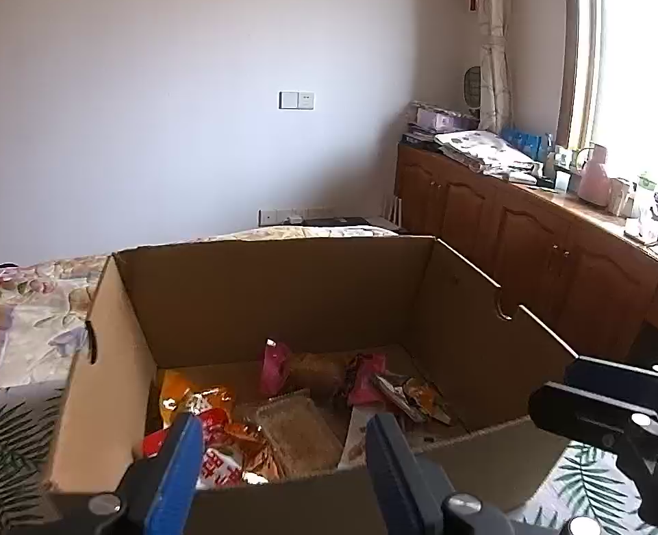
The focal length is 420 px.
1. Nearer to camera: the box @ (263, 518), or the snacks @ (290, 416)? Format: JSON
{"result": "box"}
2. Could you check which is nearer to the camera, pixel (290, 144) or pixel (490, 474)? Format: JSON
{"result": "pixel (490, 474)"}
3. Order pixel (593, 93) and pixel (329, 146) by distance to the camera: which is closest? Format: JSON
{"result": "pixel (593, 93)"}
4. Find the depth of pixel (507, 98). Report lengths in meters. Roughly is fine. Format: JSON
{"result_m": 1.9}
